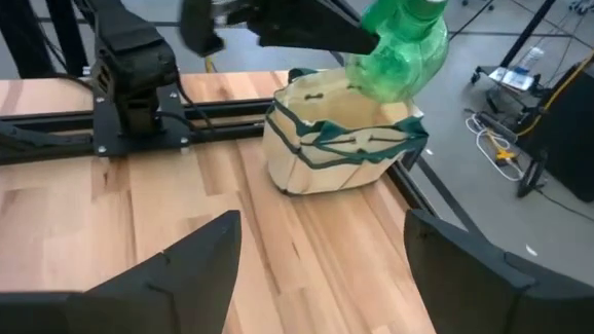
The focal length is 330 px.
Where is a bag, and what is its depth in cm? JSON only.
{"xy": [338, 137], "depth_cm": 38.2}
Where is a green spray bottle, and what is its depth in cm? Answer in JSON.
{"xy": [391, 73], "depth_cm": 27.1}
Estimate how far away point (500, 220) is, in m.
1.756
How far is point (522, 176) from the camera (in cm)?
203.4
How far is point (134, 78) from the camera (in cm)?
38.4
